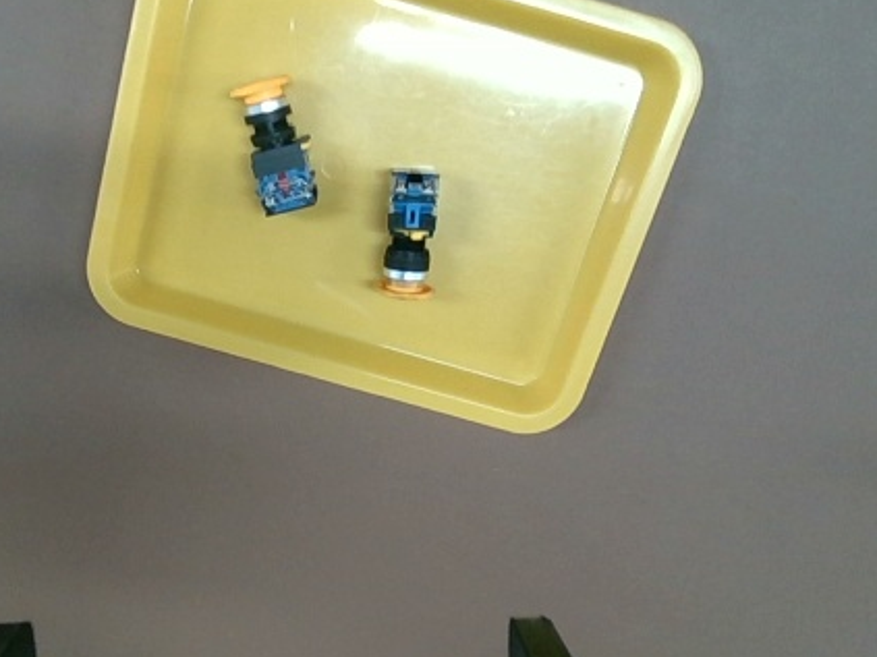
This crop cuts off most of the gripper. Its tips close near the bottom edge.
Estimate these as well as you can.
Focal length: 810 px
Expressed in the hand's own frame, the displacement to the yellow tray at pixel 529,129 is 141 millimetres to the right, 152 millimetres up and 354 millimetres forward.
